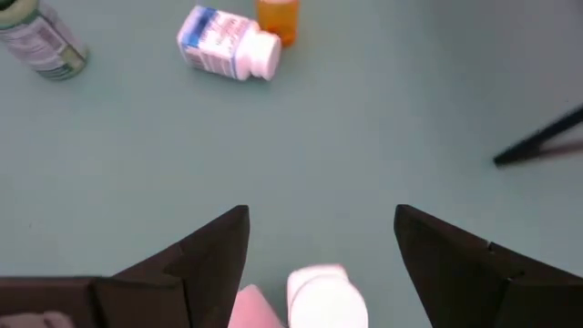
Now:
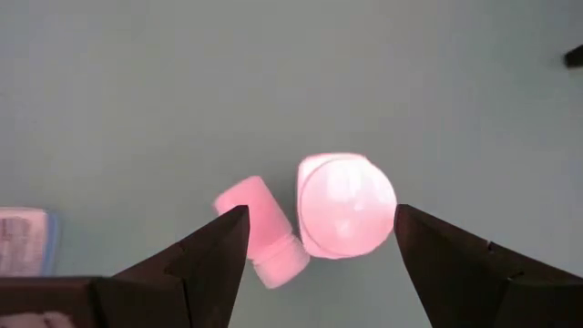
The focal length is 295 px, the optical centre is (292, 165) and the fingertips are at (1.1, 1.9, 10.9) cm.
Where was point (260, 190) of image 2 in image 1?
[257, 301]
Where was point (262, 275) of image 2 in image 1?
out of view
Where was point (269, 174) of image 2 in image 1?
[264, 282]
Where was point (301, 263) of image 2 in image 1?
out of view
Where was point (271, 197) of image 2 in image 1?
[267, 305]
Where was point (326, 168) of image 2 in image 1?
[310, 287]
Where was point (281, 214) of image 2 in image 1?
[276, 322]
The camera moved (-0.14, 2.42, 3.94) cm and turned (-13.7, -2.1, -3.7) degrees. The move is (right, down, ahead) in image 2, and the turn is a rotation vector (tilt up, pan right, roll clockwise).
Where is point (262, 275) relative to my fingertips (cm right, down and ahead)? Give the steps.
Match in image 1: out of view, so can't triangulate
Estimated depth ≈ 16.9 cm
Right of the camera = (x − centre x) × depth / focal length = (262 − 292) × 16.9 / 295 = -1.7 cm
Down from the camera = (y − centre y) × depth / focal length = (275 − 165) × 16.9 / 295 = 6.3 cm
From the fingertips = (right, down, depth) − fingertips = (-1.7, 6.3, 16.9) − (1.1, 1.9, 10.9) = (-2.8, 4.4, 6.0) cm
Would the fingertips close on that exact spot? no
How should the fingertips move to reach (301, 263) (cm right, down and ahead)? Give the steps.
Match in image 1: out of view, so can't triangulate
Estimated depth ≈ 17.2 cm
Right of the camera = (x − centre x) × depth / focal length = (301 − 292) × 17.2 / 295 = 0.5 cm
Down from the camera = (y − centre y) × depth / focal length = (263 − 165) × 17.2 / 295 = 5.7 cm
From the fingertips = (right, down, depth) − fingertips = (0.5, 5.7, 17.2) − (1.1, 1.9, 10.9) = (-0.6, 3.8, 6.3) cm
Would the fingertips close on that exact spot? no
